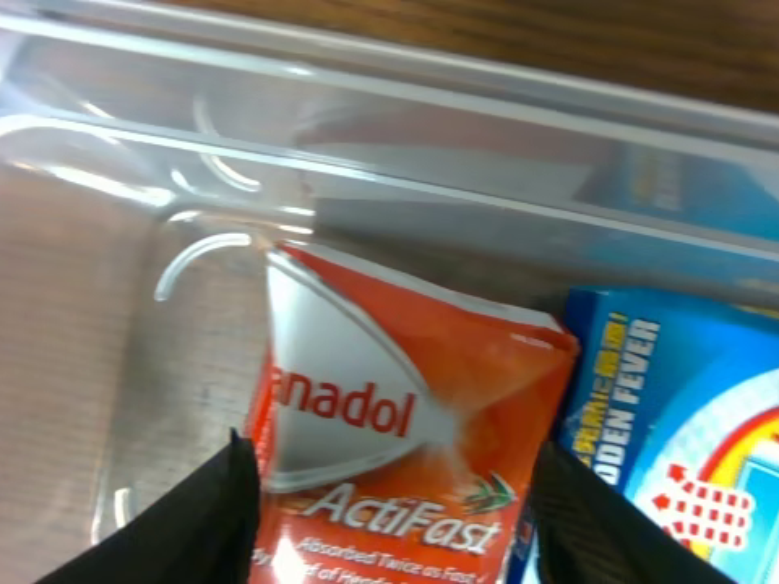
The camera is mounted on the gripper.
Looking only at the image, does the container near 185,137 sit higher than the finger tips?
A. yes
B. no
A
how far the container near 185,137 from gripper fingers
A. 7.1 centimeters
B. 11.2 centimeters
B
